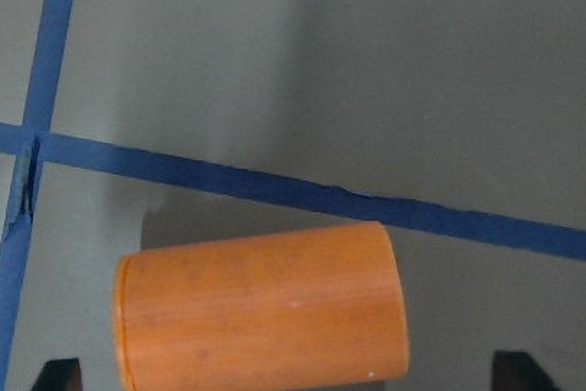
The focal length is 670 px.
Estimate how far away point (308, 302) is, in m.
0.181
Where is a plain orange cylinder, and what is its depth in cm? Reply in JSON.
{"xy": [257, 315], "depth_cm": 18.1}
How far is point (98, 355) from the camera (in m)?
0.230
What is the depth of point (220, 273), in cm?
18.8
